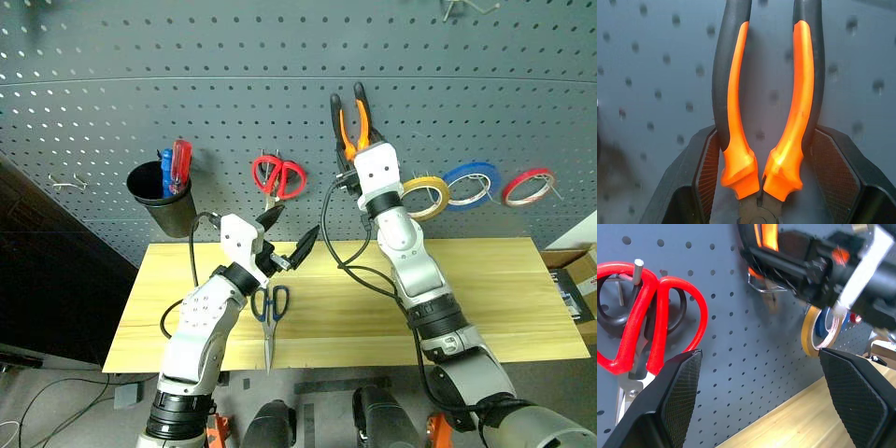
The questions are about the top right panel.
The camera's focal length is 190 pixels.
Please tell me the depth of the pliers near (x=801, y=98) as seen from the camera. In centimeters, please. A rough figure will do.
8

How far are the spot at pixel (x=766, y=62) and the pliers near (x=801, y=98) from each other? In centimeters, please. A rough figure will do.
3

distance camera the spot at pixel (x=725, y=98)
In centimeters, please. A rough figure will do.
8

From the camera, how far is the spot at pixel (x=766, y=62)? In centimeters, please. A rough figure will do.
10

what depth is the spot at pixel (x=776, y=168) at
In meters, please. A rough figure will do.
0.09

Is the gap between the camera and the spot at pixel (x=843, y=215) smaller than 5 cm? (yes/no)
no

